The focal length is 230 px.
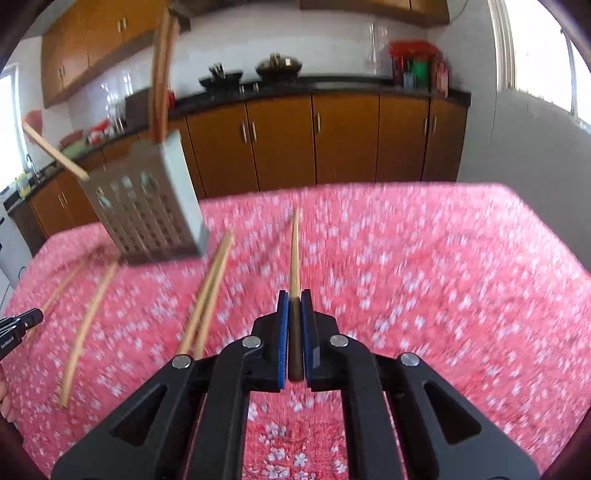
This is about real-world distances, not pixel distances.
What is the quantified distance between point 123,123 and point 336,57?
1.973 m

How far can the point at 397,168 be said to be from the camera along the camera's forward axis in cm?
146.1

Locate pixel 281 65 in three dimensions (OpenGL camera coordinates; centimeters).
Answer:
(-8.8, 111.3, -114.2)

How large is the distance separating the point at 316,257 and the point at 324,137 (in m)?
1.252

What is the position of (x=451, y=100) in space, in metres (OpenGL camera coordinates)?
(1.108, 0.983, -1.098)

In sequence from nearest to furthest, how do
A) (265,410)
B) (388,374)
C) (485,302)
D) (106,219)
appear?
(388,374) → (265,410) → (485,302) → (106,219)

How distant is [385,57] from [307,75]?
726mm

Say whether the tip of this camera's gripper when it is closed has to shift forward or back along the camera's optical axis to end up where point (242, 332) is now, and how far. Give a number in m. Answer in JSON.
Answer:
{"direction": "forward", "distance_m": 0.058}

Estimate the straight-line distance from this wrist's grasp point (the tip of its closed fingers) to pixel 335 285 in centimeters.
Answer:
10.3

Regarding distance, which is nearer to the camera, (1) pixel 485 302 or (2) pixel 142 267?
(1) pixel 485 302

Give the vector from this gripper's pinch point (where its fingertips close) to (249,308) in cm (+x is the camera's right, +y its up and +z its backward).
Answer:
(-4.4, -2.9, -7.9)

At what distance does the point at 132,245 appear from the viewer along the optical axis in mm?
246

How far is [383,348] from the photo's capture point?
0.163 meters

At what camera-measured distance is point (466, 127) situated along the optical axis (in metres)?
1.207

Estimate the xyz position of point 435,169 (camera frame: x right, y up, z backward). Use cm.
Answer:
(108.2, 54.5, -145.6)

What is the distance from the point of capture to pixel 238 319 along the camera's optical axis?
0.652ft

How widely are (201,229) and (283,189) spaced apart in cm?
129.9

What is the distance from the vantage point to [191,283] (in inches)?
9.27

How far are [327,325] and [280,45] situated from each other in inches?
78.43

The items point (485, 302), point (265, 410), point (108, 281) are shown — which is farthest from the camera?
point (108, 281)

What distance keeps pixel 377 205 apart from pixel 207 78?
1460 millimetres

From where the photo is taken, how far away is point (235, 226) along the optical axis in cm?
31.6

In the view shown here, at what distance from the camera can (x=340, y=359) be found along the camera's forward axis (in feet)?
0.215

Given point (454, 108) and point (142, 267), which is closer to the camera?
point (142, 267)

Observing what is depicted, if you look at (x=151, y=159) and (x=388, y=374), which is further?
(x=151, y=159)

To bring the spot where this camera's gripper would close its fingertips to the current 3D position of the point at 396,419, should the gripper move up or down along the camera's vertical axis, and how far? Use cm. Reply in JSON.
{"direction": "down", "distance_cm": 1.7}

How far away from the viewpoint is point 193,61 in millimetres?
1302
